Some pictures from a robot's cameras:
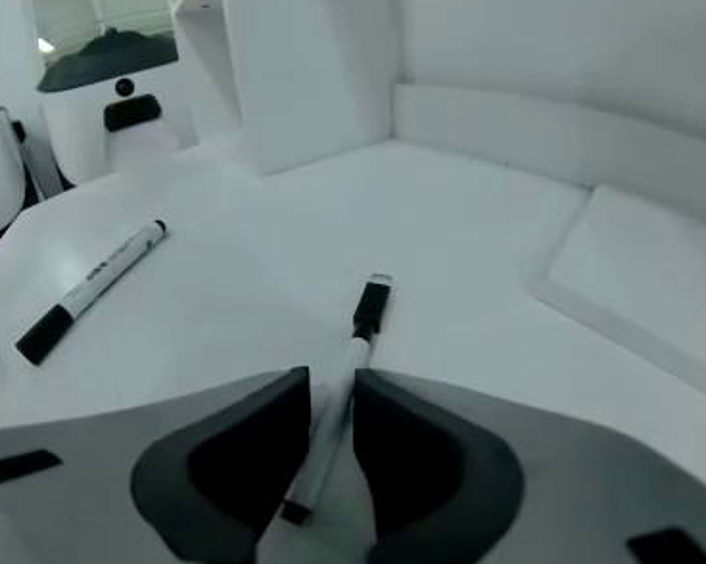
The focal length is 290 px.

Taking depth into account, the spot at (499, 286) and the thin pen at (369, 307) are 3 in apart.
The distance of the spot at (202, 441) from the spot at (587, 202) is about 13 in.
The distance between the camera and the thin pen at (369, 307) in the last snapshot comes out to 6 in.
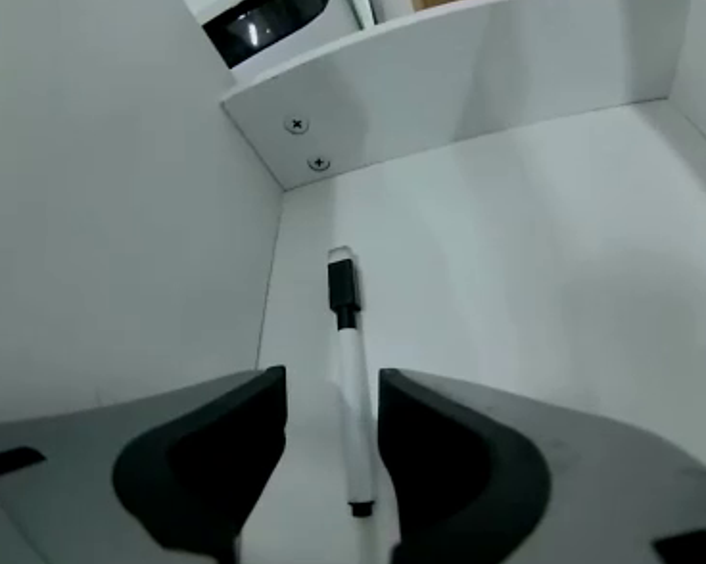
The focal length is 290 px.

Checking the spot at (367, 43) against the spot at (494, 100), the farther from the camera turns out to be the spot at (494, 100).
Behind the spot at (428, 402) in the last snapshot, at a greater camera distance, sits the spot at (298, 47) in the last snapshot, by 13 in.
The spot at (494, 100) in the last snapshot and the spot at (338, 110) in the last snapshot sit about 4 in from each other.
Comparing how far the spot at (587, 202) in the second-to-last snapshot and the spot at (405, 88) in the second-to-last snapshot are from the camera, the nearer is the spot at (587, 202) in the second-to-last snapshot.
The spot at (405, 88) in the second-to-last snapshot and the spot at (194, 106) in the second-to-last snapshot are 15 in apart.
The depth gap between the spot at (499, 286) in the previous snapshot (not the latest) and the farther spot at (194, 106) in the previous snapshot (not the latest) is 10 in.
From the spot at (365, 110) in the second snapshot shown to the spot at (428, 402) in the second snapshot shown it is 6 in.
